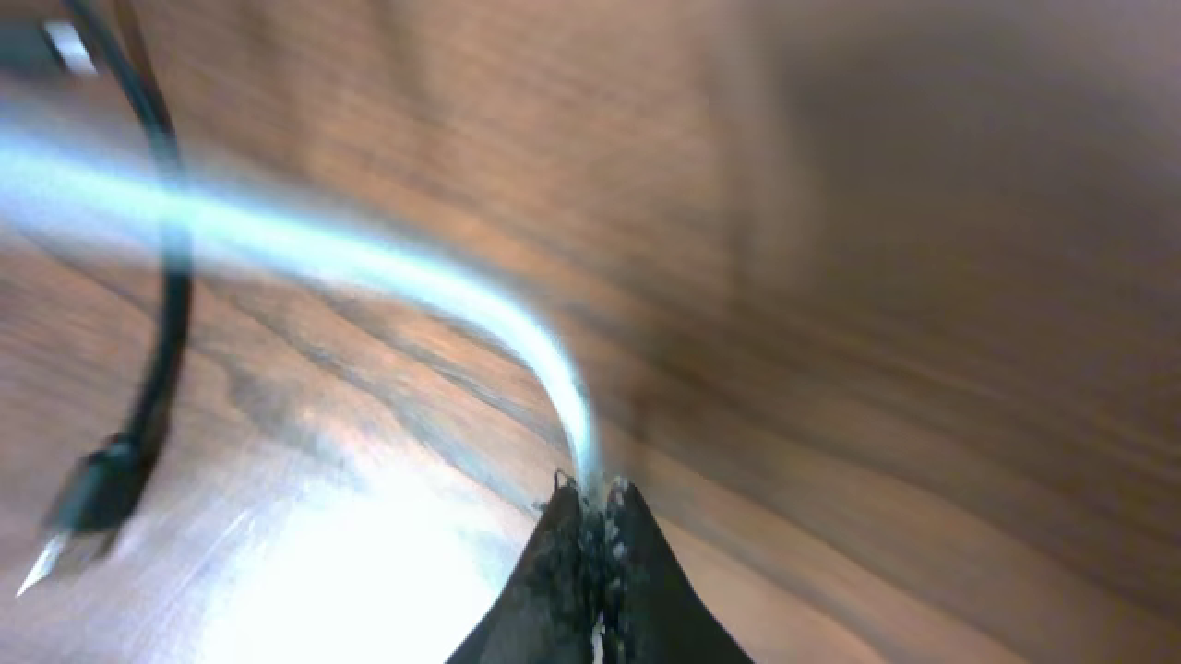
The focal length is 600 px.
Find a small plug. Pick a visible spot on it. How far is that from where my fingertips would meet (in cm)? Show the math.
Where the fingertips would meet: at (583, 549), depth ≈ 9.5 cm
Small plug: at (96, 504), depth ≈ 14.8 cm
Ahead = object depth - fingertip depth = 14.8 - 9.5 = 5.3 cm
Right of the fingertips ≈ -12.2 cm
Down from the fingertips ≈ 0.9 cm
Straight-line distance = sqrt(ahead^2 + right^2 + down^2) = sqrt(5.3^2 + (-12.2)^2 + 0.9^2) = 13.3 cm
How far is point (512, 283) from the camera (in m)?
0.152
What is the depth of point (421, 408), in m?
0.150
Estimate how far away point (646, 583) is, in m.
0.065
